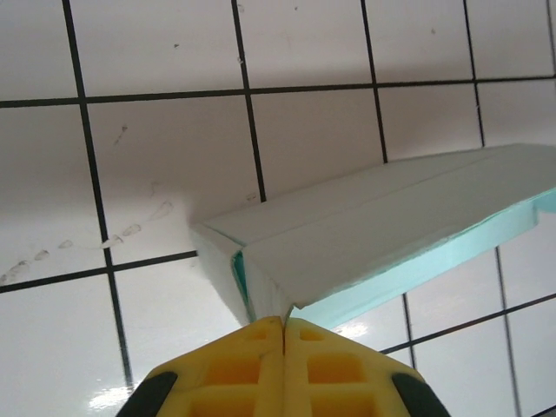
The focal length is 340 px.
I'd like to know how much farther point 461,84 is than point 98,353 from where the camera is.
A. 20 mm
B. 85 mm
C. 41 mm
B.
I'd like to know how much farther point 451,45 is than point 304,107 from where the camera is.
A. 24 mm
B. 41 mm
B.
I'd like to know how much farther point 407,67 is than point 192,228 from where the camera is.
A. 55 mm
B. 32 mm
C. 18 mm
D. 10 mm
A.
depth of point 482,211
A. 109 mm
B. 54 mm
A.
